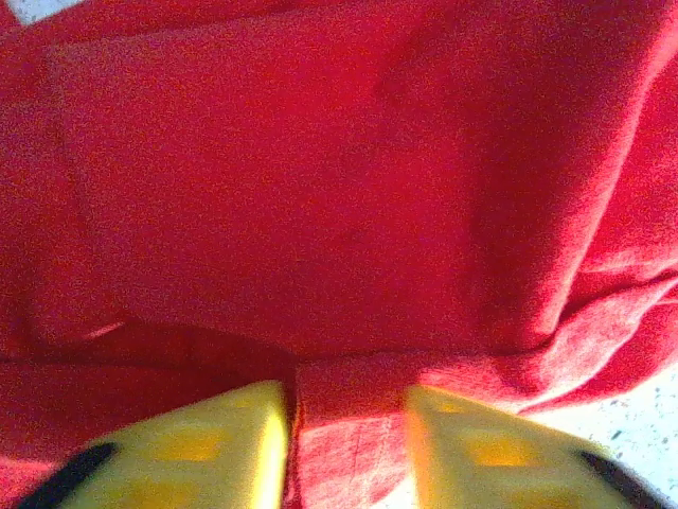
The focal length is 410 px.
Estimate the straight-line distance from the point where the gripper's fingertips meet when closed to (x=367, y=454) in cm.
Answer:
2.5

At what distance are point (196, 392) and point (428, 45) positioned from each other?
11.2 centimetres

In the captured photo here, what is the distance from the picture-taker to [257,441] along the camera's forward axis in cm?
6.7

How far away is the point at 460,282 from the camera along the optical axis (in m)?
0.11

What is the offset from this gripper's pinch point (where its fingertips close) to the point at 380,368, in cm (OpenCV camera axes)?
(0.9, -0.5, 1.1)

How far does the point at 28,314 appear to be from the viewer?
0.364 feet

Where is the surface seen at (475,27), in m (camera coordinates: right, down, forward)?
(0.036, -0.059, 0.107)

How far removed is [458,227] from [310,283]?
42mm

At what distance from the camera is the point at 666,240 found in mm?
105

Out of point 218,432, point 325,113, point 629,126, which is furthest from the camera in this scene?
point 325,113

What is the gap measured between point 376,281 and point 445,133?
0.04 m

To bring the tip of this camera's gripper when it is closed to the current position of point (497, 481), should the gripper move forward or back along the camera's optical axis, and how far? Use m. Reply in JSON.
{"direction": "back", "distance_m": 0.035}

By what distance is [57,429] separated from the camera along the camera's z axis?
0.354ft

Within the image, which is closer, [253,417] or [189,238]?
[253,417]

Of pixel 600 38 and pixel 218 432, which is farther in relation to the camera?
pixel 600 38

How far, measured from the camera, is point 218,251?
10.9 cm

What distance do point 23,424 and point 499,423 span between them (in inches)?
4.63

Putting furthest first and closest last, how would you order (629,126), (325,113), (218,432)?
(325,113)
(629,126)
(218,432)

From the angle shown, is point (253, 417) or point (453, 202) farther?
point (453, 202)

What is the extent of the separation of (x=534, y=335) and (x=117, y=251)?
0.11 meters

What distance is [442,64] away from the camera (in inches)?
4.33

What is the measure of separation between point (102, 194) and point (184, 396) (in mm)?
58

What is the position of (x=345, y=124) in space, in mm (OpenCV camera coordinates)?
(2, -36, 114)

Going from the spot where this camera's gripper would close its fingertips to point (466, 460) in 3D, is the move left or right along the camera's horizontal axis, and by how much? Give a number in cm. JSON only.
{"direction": "right", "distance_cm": 1.8}

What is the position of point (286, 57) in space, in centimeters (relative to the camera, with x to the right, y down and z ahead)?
(-1.4, -5.3, 11.1)

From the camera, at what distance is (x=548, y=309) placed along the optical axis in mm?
100

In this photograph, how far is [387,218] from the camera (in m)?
0.11
